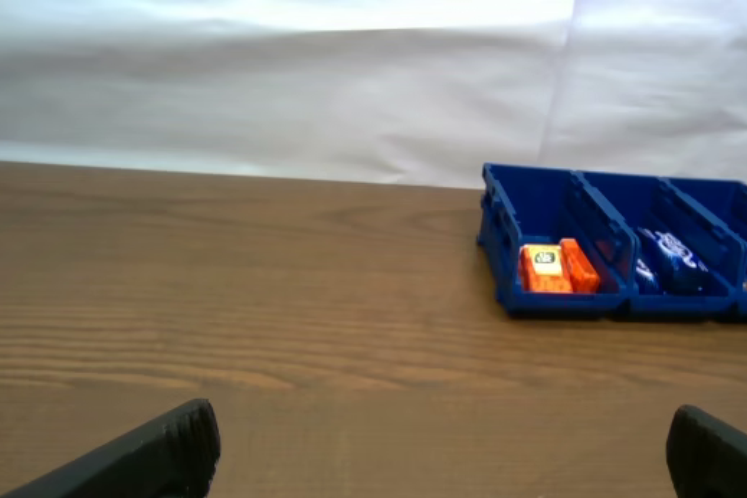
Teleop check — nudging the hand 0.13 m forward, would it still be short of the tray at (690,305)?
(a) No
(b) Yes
b
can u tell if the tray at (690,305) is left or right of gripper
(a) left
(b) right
b
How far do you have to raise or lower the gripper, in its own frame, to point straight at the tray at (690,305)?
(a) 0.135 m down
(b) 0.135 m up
a
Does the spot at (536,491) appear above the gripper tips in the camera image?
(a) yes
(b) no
b
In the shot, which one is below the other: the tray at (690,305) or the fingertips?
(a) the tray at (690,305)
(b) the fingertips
b
